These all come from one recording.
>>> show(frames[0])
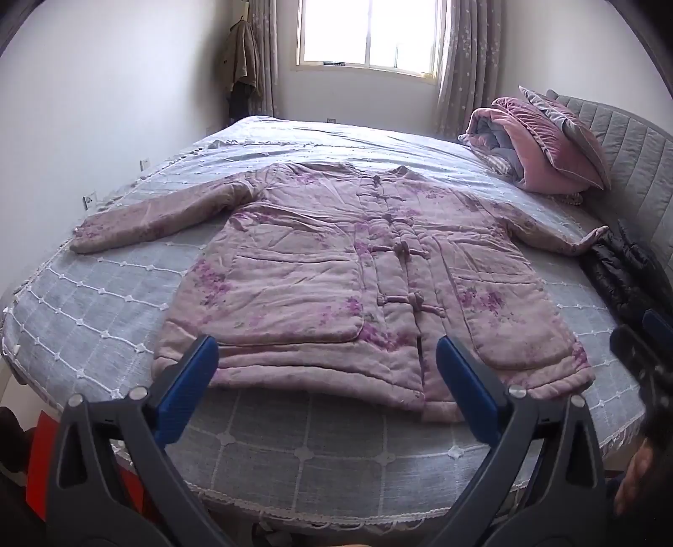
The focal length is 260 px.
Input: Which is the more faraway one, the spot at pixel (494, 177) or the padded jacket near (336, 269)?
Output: The spot at pixel (494, 177).
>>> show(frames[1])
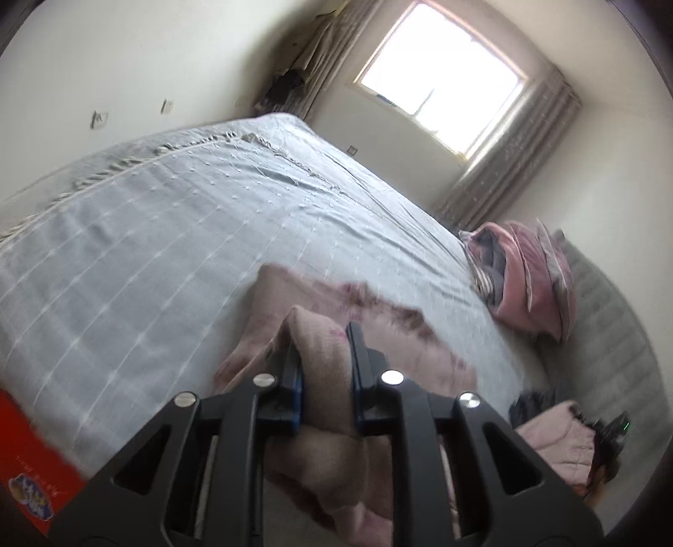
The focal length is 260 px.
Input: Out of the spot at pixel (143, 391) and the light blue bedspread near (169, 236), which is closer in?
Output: The spot at pixel (143, 391).
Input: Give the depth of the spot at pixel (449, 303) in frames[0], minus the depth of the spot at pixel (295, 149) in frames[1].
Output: -72.4 cm.
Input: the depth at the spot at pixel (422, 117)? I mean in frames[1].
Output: About 211.4 cm.
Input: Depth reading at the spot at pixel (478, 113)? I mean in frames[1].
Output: About 192.9 cm.
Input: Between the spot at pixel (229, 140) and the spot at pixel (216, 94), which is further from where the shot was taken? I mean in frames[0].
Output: The spot at pixel (216, 94).
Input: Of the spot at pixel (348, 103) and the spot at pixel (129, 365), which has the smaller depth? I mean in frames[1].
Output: The spot at pixel (129, 365).
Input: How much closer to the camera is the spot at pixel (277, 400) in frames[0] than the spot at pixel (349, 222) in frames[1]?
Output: 60.0 cm.
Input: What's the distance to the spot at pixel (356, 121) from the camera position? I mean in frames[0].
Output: About 228.8 cm.
